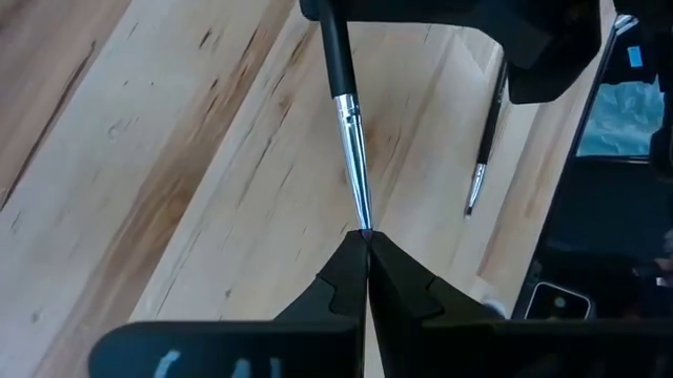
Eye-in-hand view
- Need to know the nearer one: the spot at pixel 304,84 or the spot at pixel 528,158.
= spot at pixel 304,84
- Could you estimate how far the spot at pixel 114,195 is from the camera in centimetres? Number only.
= 10.7
- Is the spot at pixel 237,151 located more distant from the camera compared to the spot at pixel 171,19? Write 1 for yes and 0 for no.
= 1
- Estimate how far from the lens the spot at pixel 584,108 is. I need it in centimetres. Number only.
= 35.4
- what depth is the spot at pixel 171,102 at
I need it in centimetres. Number only.
= 11.3
- Kindly provide the distance between the spot at pixel 237,151 and the spot at pixel 171,102. I need it in centimetres. Number only.
= 2.8
